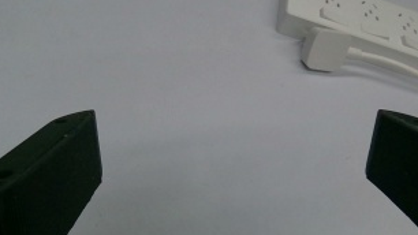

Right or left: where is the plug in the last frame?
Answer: right
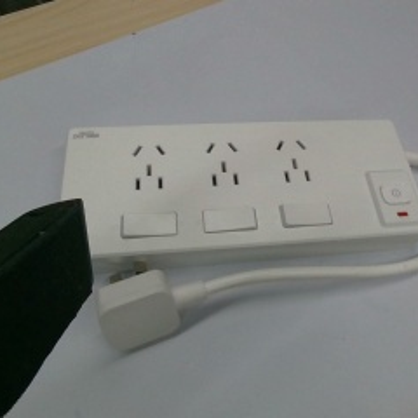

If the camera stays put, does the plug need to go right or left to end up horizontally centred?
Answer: right
